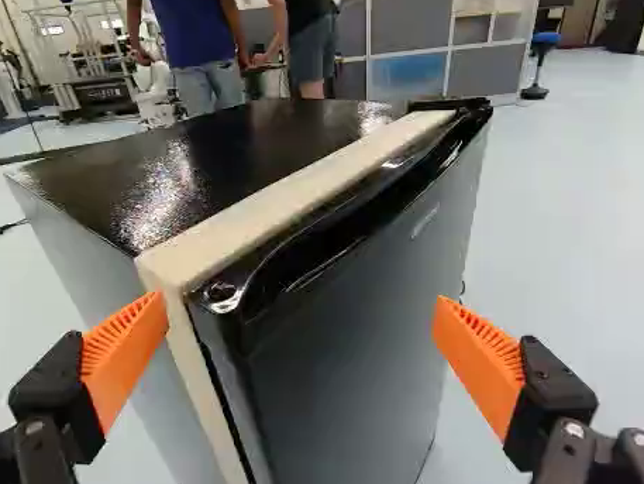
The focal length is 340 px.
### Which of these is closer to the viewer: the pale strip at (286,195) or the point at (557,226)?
From the camera's viewpoint, the closer of the pale strip at (286,195) and the point at (557,226) is the pale strip at (286,195).

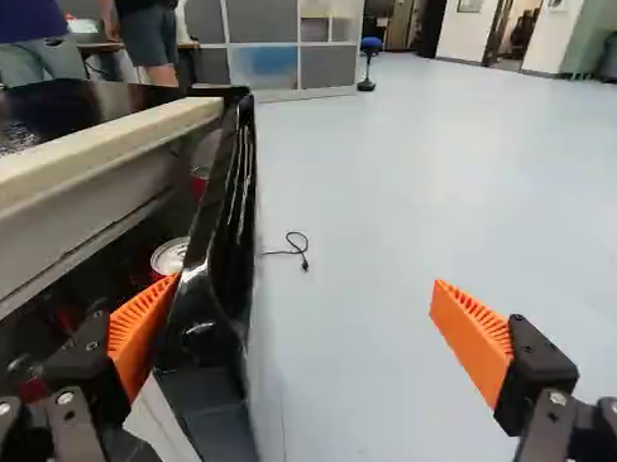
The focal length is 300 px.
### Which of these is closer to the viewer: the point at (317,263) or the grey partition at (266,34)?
From the camera's viewpoint, the closer of the point at (317,263) and the grey partition at (266,34) is the point at (317,263).

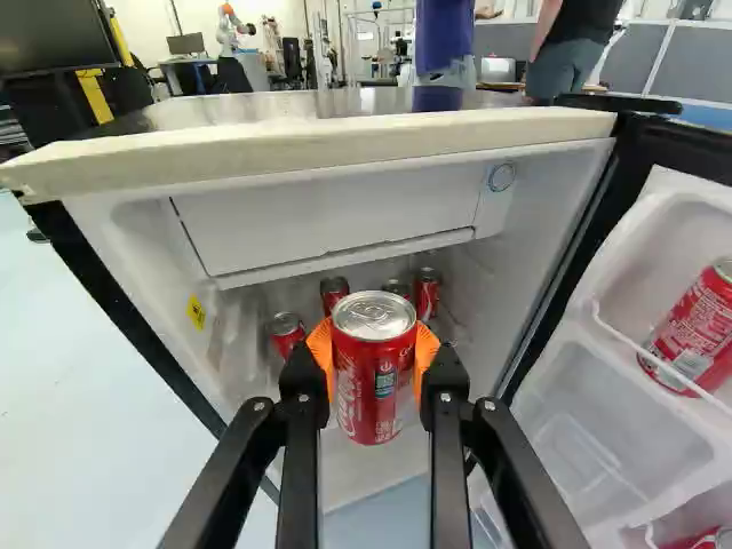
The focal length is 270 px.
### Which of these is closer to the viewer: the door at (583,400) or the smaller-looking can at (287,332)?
From the camera's viewpoint, the closer of the door at (583,400) and the smaller-looking can at (287,332) is the door.

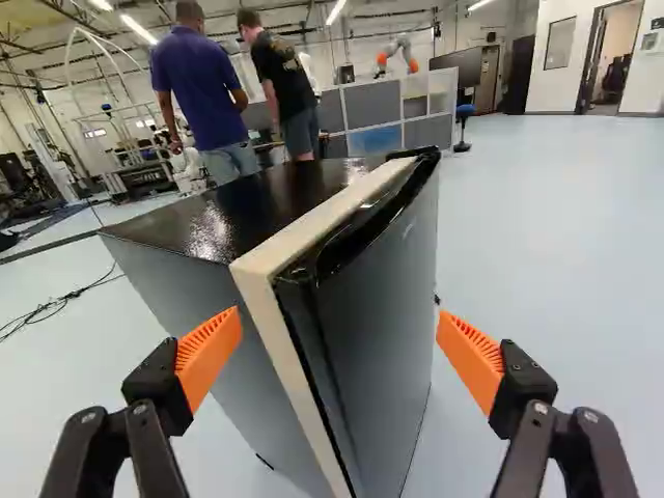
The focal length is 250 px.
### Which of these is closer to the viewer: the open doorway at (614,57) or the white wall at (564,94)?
From the camera's viewpoint, the closer of the open doorway at (614,57) and the white wall at (564,94) is the open doorway.

